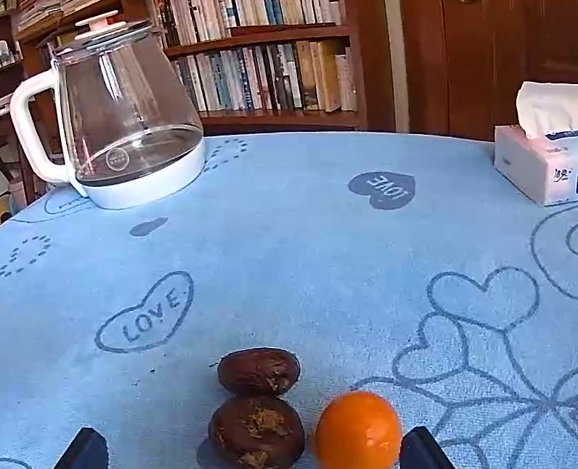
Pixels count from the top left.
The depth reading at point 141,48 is 16.3 inches.
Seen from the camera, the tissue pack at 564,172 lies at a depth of 13.4 inches.
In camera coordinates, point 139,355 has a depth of 10.2 inches.
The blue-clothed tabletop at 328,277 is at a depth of 11.9 inches.
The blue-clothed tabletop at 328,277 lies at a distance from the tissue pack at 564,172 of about 9.4 inches.
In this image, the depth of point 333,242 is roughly 13.3 inches.
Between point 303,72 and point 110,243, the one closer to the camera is point 110,243.
